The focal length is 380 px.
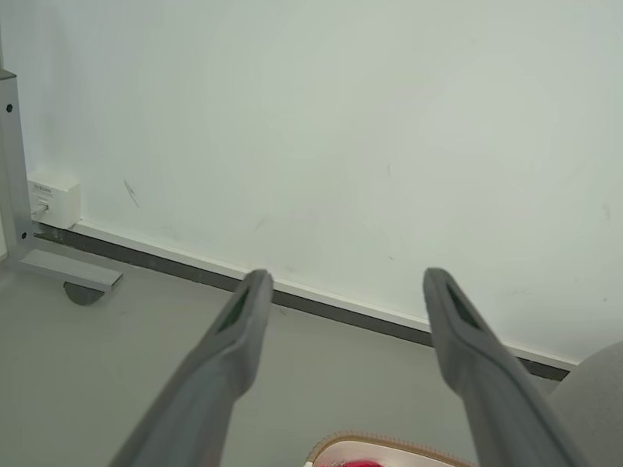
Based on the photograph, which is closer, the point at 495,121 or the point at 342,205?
the point at 495,121

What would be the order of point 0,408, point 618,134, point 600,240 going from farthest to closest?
point 600,240
point 618,134
point 0,408

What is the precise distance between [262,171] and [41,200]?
1.415 feet

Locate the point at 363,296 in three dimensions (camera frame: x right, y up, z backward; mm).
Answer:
(119, -142, -831)

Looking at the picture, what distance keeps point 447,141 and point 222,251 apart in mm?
500

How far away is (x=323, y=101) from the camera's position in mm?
649

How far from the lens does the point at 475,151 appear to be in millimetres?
654

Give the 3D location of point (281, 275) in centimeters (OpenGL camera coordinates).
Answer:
(-6.4, -9.2, -82.8)

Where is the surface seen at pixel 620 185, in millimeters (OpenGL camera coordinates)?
(570, 91, -643)

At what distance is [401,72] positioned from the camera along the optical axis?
24.11 inches

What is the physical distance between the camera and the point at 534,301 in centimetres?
78.4

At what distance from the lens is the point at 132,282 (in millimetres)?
804

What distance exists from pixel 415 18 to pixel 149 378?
2.356 feet

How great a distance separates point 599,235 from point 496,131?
1.036 feet

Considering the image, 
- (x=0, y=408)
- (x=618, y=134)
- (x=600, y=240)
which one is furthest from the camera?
(x=600, y=240)

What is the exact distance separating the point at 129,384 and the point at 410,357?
22.26 inches

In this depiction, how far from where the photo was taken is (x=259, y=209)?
2.496 feet

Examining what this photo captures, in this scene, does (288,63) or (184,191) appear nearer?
(288,63)

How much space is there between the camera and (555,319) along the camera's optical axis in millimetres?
800

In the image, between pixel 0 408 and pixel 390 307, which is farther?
pixel 390 307

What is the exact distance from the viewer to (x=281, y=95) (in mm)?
654

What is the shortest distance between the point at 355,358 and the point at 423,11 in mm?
649

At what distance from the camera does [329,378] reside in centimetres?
72.4
